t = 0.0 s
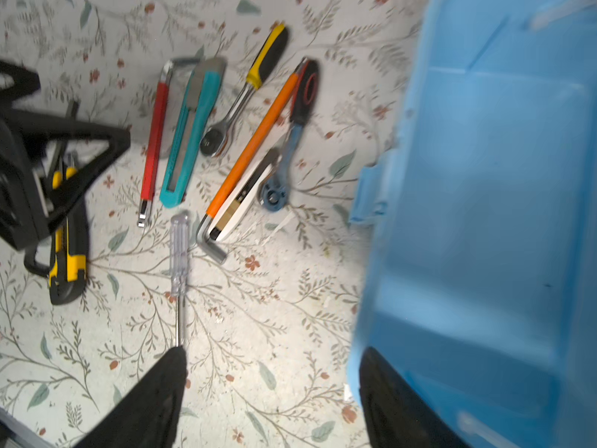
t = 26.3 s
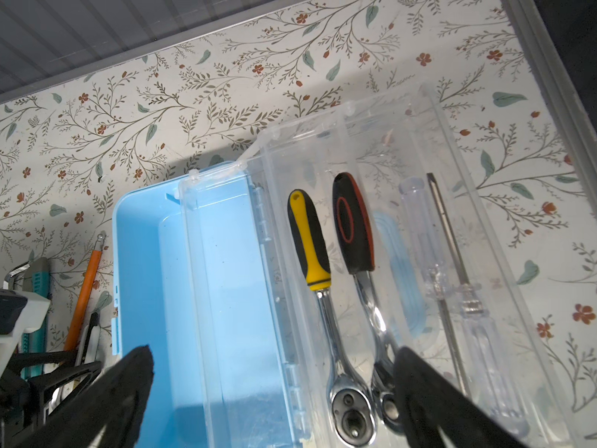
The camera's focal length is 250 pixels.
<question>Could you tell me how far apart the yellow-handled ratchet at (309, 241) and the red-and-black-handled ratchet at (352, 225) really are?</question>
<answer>Straight line: 3 centimeters.</answer>
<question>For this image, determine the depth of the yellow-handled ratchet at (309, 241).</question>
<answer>It's roughly 17 centimeters from the lens.</answer>
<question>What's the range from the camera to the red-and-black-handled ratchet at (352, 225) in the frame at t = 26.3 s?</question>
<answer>Roughly 17 centimeters.</answer>
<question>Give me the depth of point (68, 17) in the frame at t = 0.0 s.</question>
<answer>Approximately 30 centimeters.</answer>
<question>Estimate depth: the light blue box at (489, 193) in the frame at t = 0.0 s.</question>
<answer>I'd estimate 23 centimeters.</answer>
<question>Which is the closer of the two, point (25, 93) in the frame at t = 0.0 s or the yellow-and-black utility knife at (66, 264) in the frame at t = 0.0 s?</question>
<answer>Looks like point (25, 93) in the frame at t = 0.0 s.</answer>
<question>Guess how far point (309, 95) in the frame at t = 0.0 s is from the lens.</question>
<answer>It's about 24 centimeters away.</answer>
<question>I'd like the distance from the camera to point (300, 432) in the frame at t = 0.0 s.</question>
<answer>It's roughly 22 centimeters from the lens.</answer>
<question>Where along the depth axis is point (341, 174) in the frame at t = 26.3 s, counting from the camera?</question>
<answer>About 18 centimeters from the camera.</answer>
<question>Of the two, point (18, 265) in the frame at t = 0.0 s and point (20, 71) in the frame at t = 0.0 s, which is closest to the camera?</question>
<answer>Point (20, 71) in the frame at t = 0.0 s is nearer the lens.</answer>
